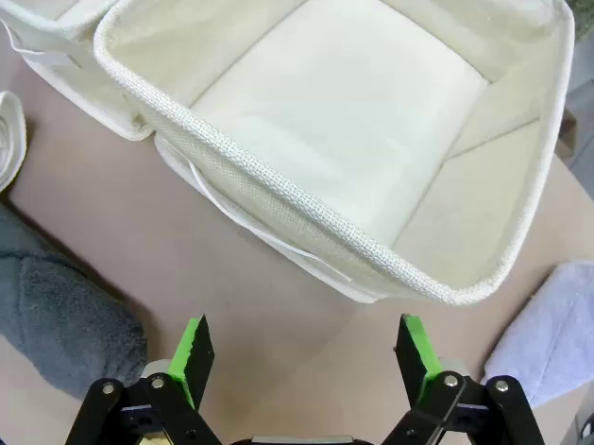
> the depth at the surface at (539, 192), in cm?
Roughly 13.2 cm.
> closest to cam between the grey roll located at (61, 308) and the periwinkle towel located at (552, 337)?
The grey roll.
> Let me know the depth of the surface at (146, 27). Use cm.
Roughly 15.1 cm.
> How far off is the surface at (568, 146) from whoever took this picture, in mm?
Roughly 1178 mm.
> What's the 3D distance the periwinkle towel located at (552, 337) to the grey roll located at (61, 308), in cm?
Roughly 35.4 cm.
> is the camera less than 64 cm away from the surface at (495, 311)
Yes.
